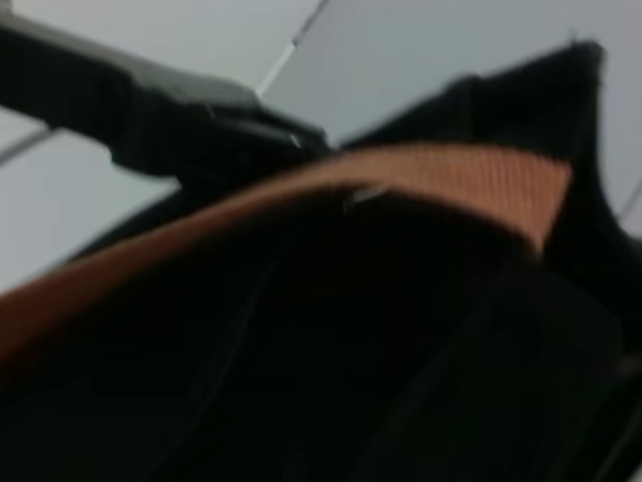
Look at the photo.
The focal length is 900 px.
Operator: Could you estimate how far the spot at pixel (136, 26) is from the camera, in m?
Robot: 0.775
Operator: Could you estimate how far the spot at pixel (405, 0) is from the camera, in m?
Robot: 0.821
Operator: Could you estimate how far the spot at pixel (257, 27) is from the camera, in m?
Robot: 0.849
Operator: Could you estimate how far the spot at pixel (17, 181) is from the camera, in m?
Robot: 0.768
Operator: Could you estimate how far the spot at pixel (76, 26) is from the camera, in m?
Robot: 0.744
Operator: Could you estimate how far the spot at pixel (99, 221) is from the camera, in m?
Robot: 0.832
